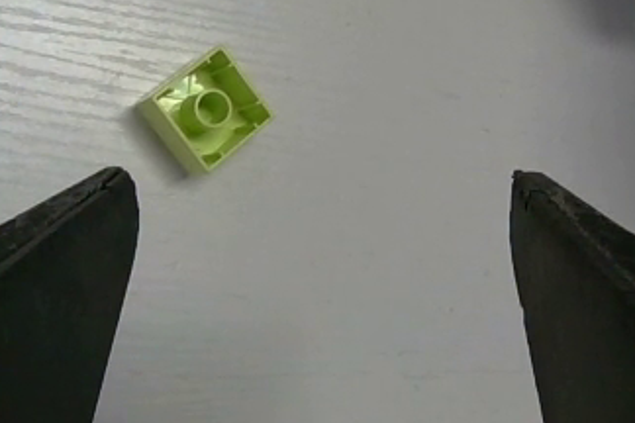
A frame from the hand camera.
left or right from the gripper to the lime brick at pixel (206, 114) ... left
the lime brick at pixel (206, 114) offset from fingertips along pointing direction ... 8.2 cm
